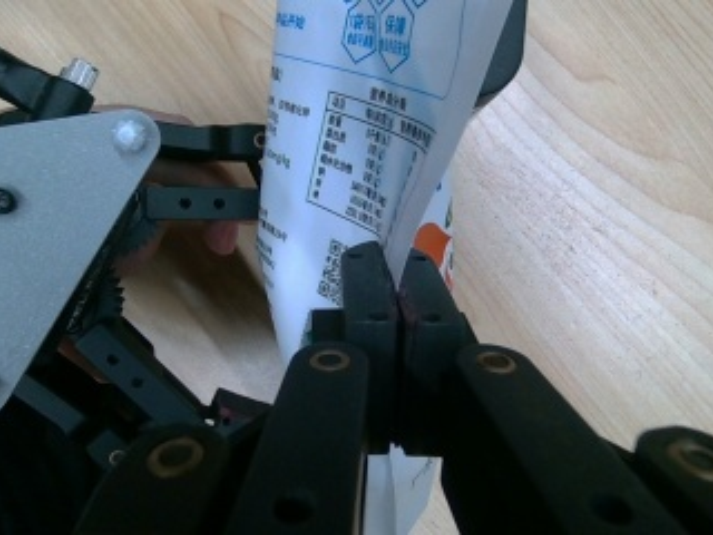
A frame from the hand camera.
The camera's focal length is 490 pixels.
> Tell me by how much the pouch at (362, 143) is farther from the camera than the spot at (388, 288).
26 mm
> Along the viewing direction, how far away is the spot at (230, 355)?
241 mm
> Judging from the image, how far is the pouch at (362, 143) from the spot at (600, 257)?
178 mm
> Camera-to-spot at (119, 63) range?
240 mm
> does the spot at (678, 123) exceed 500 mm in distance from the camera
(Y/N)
N
